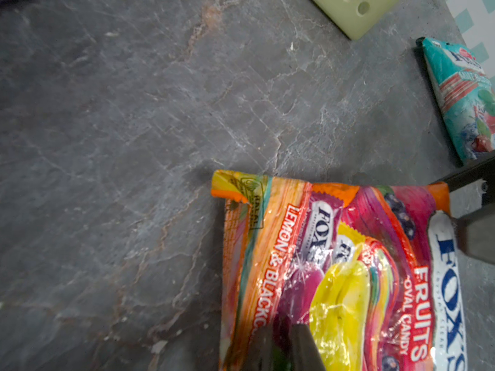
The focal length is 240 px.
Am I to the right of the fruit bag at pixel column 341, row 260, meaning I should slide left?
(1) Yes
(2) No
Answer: (2) No
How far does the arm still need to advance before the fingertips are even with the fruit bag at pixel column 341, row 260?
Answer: 1.7 cm
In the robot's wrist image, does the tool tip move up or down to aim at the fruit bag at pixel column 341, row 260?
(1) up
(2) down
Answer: (1) up
